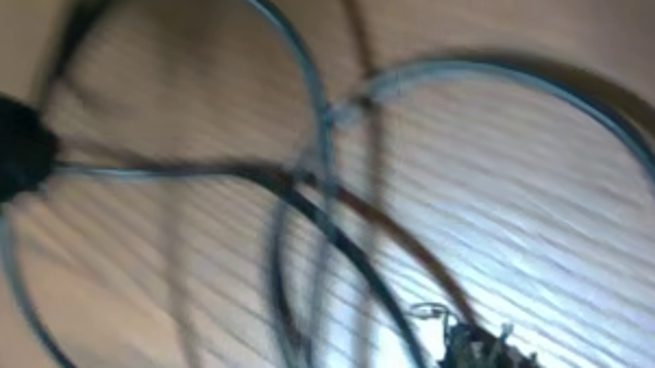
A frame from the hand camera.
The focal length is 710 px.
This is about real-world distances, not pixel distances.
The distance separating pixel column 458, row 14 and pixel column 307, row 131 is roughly 5.6 centimetres.
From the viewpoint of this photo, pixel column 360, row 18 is 21.0 centimetres away.
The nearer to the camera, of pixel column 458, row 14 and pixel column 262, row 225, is pixel column 458, row 14.
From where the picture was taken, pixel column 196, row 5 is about 24.0 centimetres away.
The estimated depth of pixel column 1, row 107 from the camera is 18.6 centimetres.
